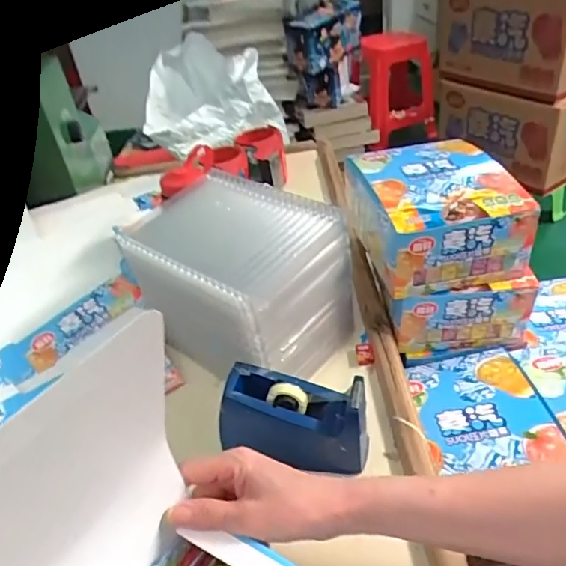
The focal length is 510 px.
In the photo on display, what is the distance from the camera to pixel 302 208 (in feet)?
1.746

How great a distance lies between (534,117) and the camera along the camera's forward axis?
4.658 feet

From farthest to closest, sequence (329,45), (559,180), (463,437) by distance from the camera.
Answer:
1. (329,45)
2. (559,180)
3. (463,437)

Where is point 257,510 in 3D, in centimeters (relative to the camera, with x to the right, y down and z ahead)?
(-1.7, 15.6, 35.2)

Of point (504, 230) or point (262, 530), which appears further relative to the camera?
point (504, 230)

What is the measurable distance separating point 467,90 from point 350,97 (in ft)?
2.325

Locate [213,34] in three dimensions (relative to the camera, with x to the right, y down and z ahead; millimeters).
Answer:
(-273, -980, 2024)

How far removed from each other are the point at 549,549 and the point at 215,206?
462 mm

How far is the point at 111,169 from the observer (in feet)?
3.212

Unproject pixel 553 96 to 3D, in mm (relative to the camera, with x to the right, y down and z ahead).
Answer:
(711, -491, 1348)

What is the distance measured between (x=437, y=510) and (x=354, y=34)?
2.126 metres

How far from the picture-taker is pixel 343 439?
17.74 inches

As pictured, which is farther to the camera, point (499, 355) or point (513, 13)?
point (513, 13)

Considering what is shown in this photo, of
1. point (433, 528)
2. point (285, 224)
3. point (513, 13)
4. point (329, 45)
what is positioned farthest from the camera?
point (329, 45)

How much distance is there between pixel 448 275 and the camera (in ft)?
1.816

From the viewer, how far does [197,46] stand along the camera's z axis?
129.1 centimetres

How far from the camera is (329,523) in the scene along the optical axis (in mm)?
347

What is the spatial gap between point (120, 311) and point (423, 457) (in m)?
0.387

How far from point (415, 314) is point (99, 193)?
493 mm

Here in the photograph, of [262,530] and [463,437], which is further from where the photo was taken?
[463,437]

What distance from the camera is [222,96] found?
1.264 meters

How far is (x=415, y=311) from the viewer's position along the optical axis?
1.878 ft

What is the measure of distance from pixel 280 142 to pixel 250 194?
37.5 centimetres
